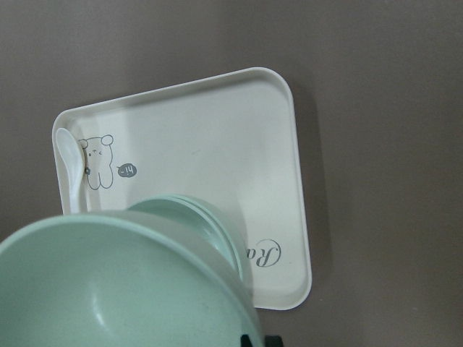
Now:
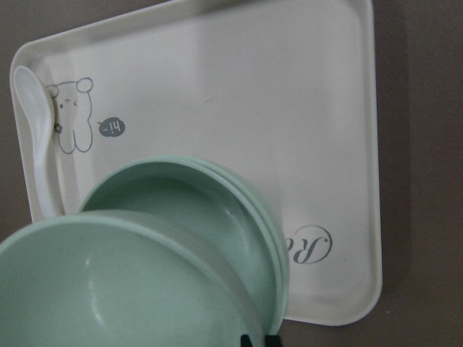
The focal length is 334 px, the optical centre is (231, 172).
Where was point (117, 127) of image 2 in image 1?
[131, 170]
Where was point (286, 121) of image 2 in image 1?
[246, 167]
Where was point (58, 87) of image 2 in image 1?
[87, 141]
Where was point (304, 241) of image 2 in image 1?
[263, 250]
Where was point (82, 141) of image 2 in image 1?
[105, 180]
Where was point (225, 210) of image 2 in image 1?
[205, 229]
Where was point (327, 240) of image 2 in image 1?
[277, 249]
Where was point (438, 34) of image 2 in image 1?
[336, 113]
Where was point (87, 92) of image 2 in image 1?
[109, 145]
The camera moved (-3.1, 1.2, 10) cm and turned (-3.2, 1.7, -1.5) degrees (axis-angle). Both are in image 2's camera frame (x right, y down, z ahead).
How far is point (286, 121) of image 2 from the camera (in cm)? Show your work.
Match in image 1: (246, 167)
Lens distortion: small
Without the rotation = (246, 167) rotated by (3.2, -1.7, 1.5) degrees = (236, 149)
Shift in x = 236 - 286 = -50 px
Pixels from centre = 236 - 231 = 5 px
Depth = (focal length · move right - pixels from centre · move ahead) / shift = (334 · (-3.1) - 5 · 10) / (-50) = (-1035.4 - 50) / (-50) = -1085.4 / (-50) = 21.7 cm
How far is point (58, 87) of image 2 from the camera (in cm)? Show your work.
Match in image 1: (87, 141)
Lens distortion: small
Without the rotation = (87, 141) rotated by (3.2, -1.7, 1.5) degrees = (75, 118)
Shift in y = 118 - 87 = 31 px
Pixels from centre = 118 - 172 = -54 px
Depth = (focal length · move down - pixels from centre · move ahead) / shift = (334 · 1.2 - (-54) · 10) / 31 = (400.8 - (-540)) / 31 = 940.8 / 31 = 30.3 cm
